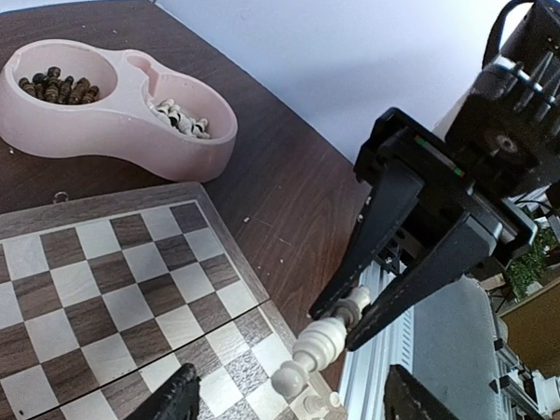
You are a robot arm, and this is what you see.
From the viewpoint of this photo, point (x=271, y=107) is 602 mm away.
From the viewpoint of this photo, point (x=54, y=381) is 139 mm away.
The distance from point (x=163, y=392) to point (x=54, y=381) is 138 mm.
Point (x=33, y=226) appears at a camera distance of 186 mm.
From the lens, point (x=553, y=311) is about 1855 mm away.
From where the picture was taken, point (x=500, y=328) is about 736 mm away.
In camera coordinates, point (x=517, y=170) has a depth of 77 mm.
